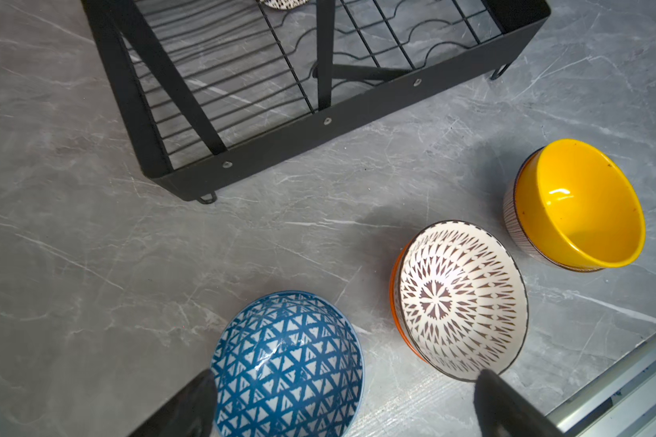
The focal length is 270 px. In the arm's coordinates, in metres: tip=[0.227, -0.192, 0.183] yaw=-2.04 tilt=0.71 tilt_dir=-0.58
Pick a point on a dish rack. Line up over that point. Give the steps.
Dish rack: at (241, 81)
Spot straight below the gripper: (334, 334)
Offset right in the image ≈ -0.106 m
Offset up in the image ≈ 0.256 m
Image right, in the arm's axes = (cos(yaw), sin(yaw)) = (cos(-2.04), sin(-2.04)) = (-0.452, -0.892)
Image up, in the arm's axes = (-sin(yaw), cos(yaw)) = (0.892, -0.452)
Move = offset right × image right + offset up × image up = -0.106 × (-0.452, -0.892) + 0.256 × (0.892, -0.452) = (0.276, -0.021) m
New position = tip + move = (0.227, -0.192) + (0.276, -0.021) = (0.503, -0.213) m
Length of the move = √(0.276² + (-0.021)²) = 0.277 m
Lined up to begin with (within 0.02 m)? 0.277 ≥ 0.02, so no
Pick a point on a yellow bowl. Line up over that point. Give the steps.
Yellow bowl: at (577, 204)
Spot straight below the gripper: (334, 334)
Offset right in the image ≈ 0.242 m
Offset up in the image ≈ 0.114 m
Image right, in the arm's axes = (cos(yaw), sin(yaw)) = (cos(-2.04), sin(-2.04)) = (-0.452, -0.892)
Image up, in the arm's axes = (-sin(yaw), cos(yaw)) = (0.892, -0.452)
Move = offset right × image right + offset up × image up = 0.242 × (-0.452, -0.892) + 0.114 × (0.892, -0.452) = (-0.008, -0.267) m
New position = tip + move = (0.227, -0.192) + (-0.008, -0.267) = (0.219, -0.459) m
Length of the move = √((-0.008)² + (-0.267)²) = 0.267 m
Lined up to begin with (within 0.02 m)? 0.267 ≥ 0.02, so no
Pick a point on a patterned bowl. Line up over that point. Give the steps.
Patterned bowl: at (286, 362)
Spot straight below the gripper: (334, 334)
Offset right in the image ≈ -0.042 m
Offset up in the image ≈ -0.025 m
Image right, in the arm's axes = (cos(yaw), sin(yaw)) = (cos(-2.04), sin(-2.04)) = (-0.452, -0.892)
Image up, in the arm's axes = (-sin(yaw), cos(yaw)) = (0.892, -0.452)
Move = offset right × image right + offset up × image up = -0.042 × (-0.452, -0.892) + (-0.025) × (0.892, -0.452) = (-0.003, 0.049) m
New position = tip + move = (0.227, -0.192) + (-0.003, 0.049) = (0.224, -0.143) m
Length of the move = √((-0.003)² + 0.049²) = 0.049 m
Lined up to begin with (within 0.02 m)? 0.049 ≥ 0.02, so no
